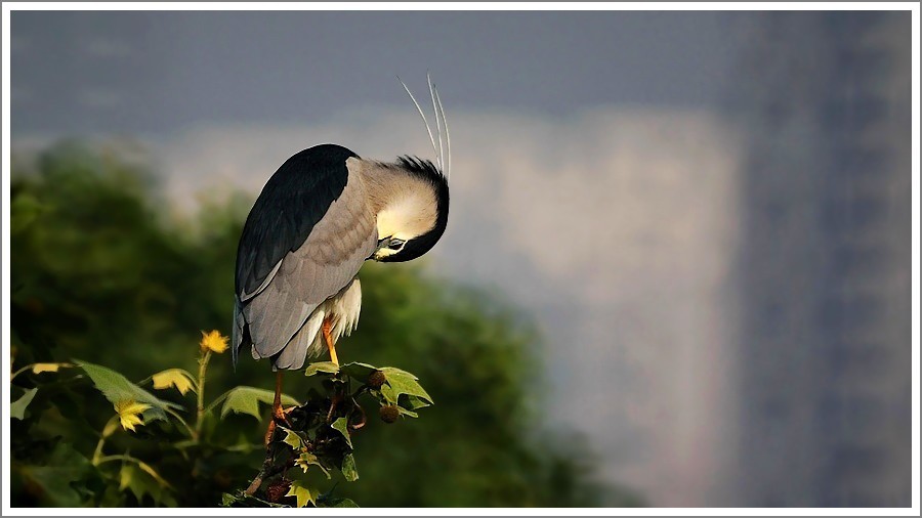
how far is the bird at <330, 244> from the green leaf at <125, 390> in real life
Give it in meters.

0.37

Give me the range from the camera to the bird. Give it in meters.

2.05

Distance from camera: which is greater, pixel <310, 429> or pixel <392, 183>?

pixel <392, 183>

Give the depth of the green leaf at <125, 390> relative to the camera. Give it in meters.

1.80

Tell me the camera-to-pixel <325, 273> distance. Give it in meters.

2.05

